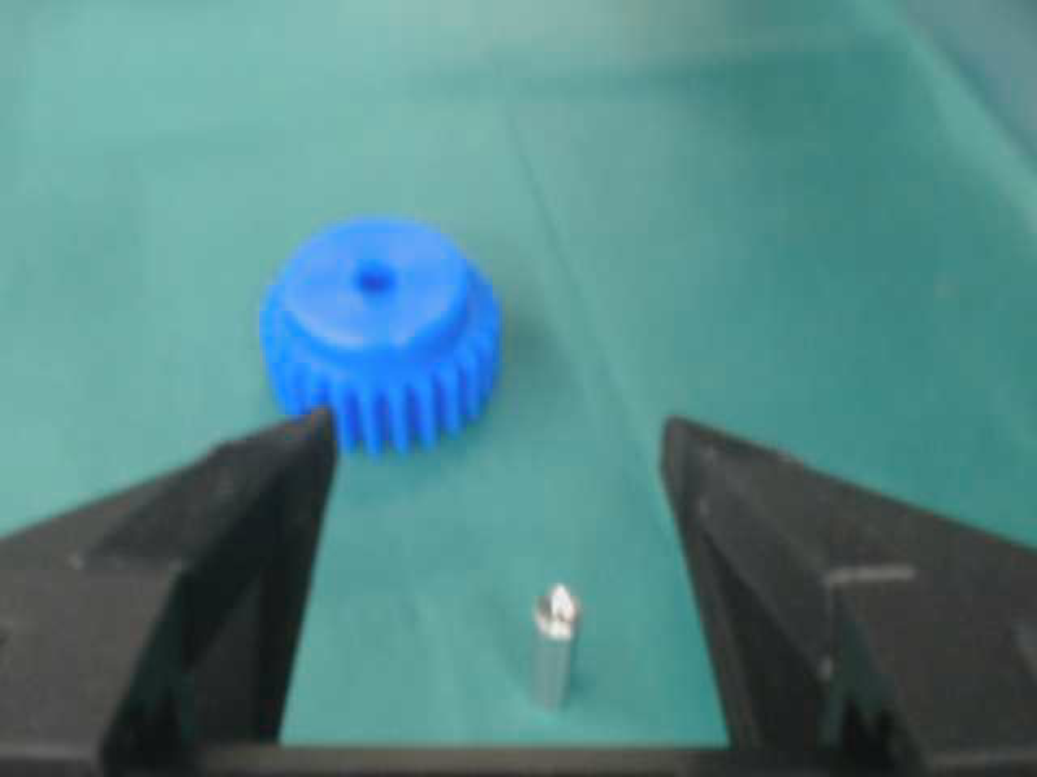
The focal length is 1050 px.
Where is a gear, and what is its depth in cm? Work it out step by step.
Location: (379, 332)
Edges: (260, 335), (499, 335)
Span in pixels = 499 − 260 = 239 px
True span ≈ 7.9 cm
Depth = focal length × true span / span in pixels = 1050 × 7.9 / 239 = 34.7 cm
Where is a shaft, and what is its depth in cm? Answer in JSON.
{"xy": [553, 646], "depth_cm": 26.5}
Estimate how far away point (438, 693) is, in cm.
29.4
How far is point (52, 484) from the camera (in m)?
0.337
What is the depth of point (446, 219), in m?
0.425
